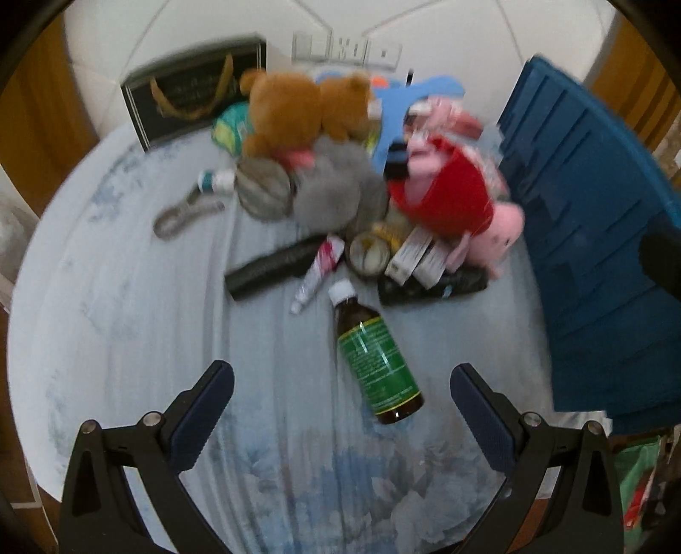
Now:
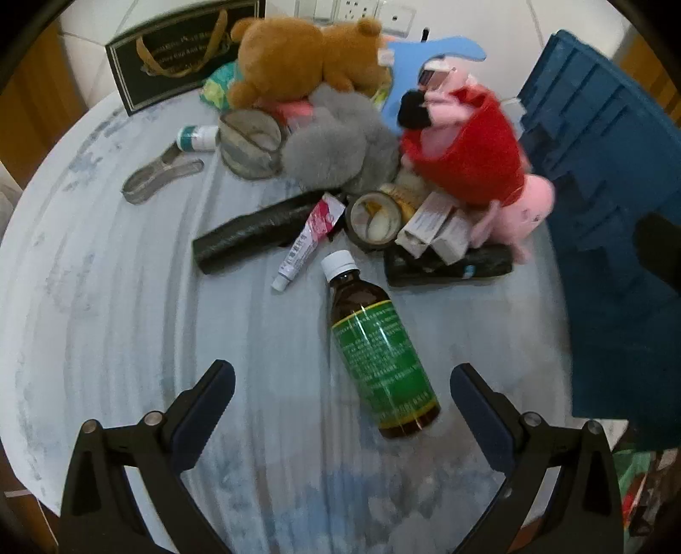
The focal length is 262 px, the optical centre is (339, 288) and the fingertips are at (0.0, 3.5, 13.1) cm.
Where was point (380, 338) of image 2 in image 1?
[374, 346]
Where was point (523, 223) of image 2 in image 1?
[494, 248]
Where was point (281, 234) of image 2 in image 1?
[296, 269]
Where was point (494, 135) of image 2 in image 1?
[463, 180]
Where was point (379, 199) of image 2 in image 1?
[371, 237]
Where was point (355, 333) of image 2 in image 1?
[356, 343]
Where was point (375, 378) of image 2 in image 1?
[371, 376]
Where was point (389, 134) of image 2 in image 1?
[378, 179]
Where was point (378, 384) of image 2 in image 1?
[374, 381]
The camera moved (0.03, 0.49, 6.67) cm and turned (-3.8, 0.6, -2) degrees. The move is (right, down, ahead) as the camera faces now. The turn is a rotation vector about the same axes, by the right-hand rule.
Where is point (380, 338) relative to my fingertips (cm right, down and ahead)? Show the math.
Same point in image 1: (374, 346)
Lens distortion: small
Without the rotation = (374, 346) rotated by (3.8, -0.6, 2) degrees = (369, 329)
Disparity in x = 369 - 380 = -11 px
Pixels from centre = 369 - 339 = 30 px
Depth = (focal length * move right - pixels from centre * move ahead) / disparity = (262 * 0.03 - 30 * 6.67) / (-11) = (7.86 - 200.1) / (-11) = -192.24 / (-11) = 17.5 cm
Right of the camera = (x - centre x) * depth / focal length = (380 - 339) * 17.5 / 262 = 2.7 cm
Down from the camera = (y - centre y) * depth / focal length = (338 - 288) * 17.5 / 262 = 3.3 cm
Offset = (right, down, depth) - fingertips = (2.7, 3.3, 17.5) - (0.0, 3.5, 13.1) = (2.7, -0.2, 4.4) cm
Between the fingers? no
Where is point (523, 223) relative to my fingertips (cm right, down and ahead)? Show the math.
Same point in image 1: (494, 248)
Lens distortion: too large to triangulate
Estimated depth: about 22.6 cm
Right of the camera: about 19.9 cm
Down from the camera: about -7.0 cm
Offset = (right, down, depth) - fingertips = (19.9, -7.0, 22.6) - (0.0, 3.5, 13.1) = (19.9, -10.5, 9.5) cm
Between the fingers? no
